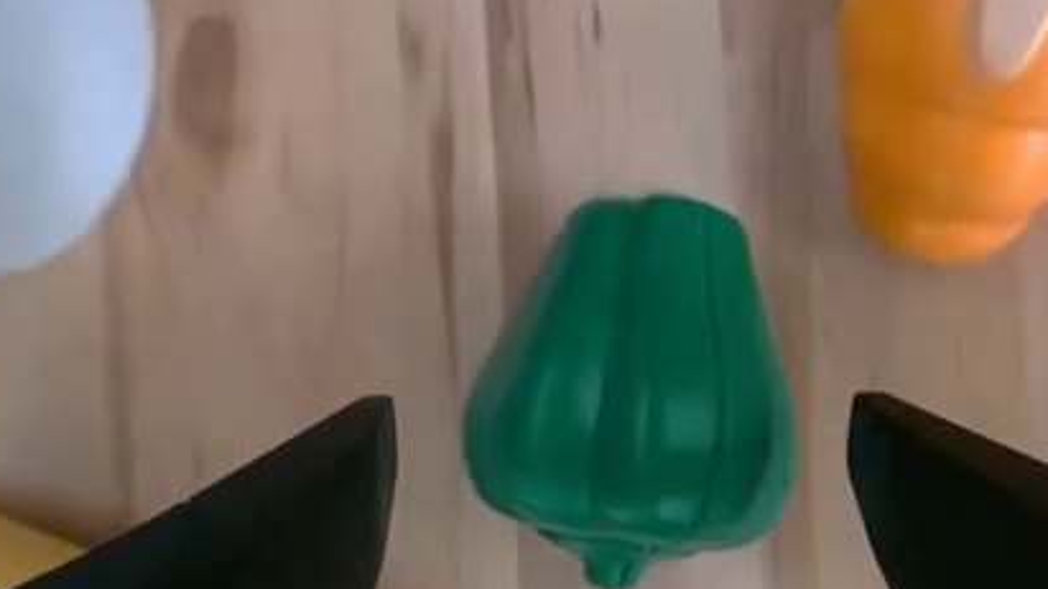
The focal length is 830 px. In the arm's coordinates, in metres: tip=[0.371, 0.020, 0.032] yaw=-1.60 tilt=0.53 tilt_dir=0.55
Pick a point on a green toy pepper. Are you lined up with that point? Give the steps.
Green toy pepper: at (631, 437)
Spot straight below the gripper: (634, 427)
Error right in the image ≈ 0.001 m
Error up in the image ≈ -0.001 m
Image right, in the arm's axes = (cos(yaw), sin(yaw)) = (cos(-1.60), sin(-1.60)) = (-0.029, -1.000)
Image up, in the arm's axes = (-sin(yaw), cos(yaw)) = (1.000, -0.029)
Move = error right × image right + error up × image up = 0.001 × (-0.029, -1.000) + (-0.001) × (1.000, -0.029) = (-0.001, -0.001) m
Target = tip + move = (0.371, 0.020) + (-0.001, -0.001) = (0.370, 0.019) m
Length of the move = √((-0.001)² + (-0.001)²) = 0.001 m
Lined up (within 0.02 m)? 0.001 < 0.02, so yes
